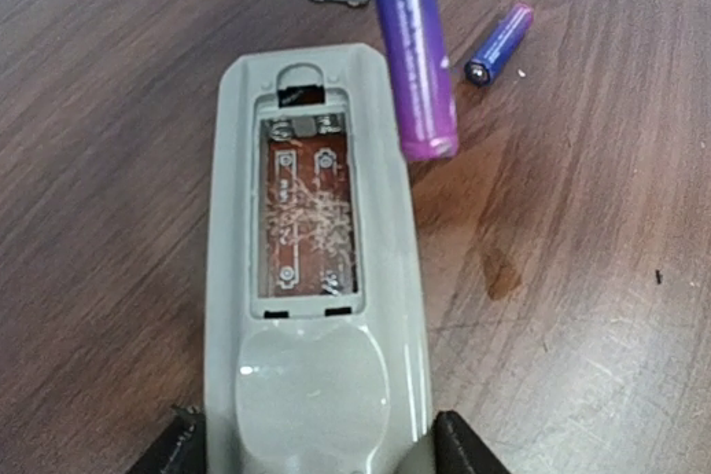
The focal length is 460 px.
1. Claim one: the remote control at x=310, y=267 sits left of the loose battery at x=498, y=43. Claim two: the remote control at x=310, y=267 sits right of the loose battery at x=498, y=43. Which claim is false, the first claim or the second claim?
The second claim
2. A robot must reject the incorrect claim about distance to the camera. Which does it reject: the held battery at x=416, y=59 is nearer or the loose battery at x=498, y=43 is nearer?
The loose battery is nearer
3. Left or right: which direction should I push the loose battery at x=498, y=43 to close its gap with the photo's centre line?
Left
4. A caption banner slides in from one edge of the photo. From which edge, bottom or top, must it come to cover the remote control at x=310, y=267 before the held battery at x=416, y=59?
Bottom
